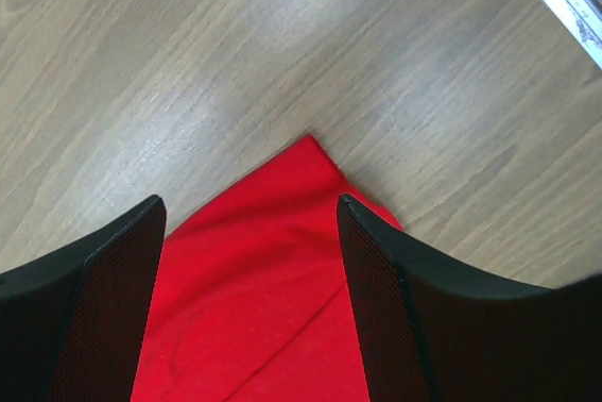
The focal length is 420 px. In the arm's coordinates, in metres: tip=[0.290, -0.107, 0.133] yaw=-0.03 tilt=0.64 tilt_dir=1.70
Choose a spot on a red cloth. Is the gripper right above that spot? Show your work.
Red cloth: at (252, 322)
Spot straight below the gripper: (278, 135)
Offset right in the image ≈ -0.020 m
Offset up in the image ≈ -0.139 m
Image right, in the arm's axes = (cos(yaw), sin(yaw)) = (cos(-0.03), sin(-0.03)) = (1.000, -0.030)
Image up, in the arm's axes = (-sin(yaw), cos(yaw)) = (0.030, 1.000)
Move = offset right · image right + offset up · image up = -0.020 · (1.000, -0.030) + (-0.139) · (0.030, 1.000) = (-0.024, -0.138) m
New position = tip + move = (0.290, -0.107) + (-0.024, -0.138) = (0.266, -0.245) m
Distance to move = √((-0.024)² + (-0.138)²) = 0.140 m
Lined up (within 0.02 m)? 0.140 ≥ 0.02, so no
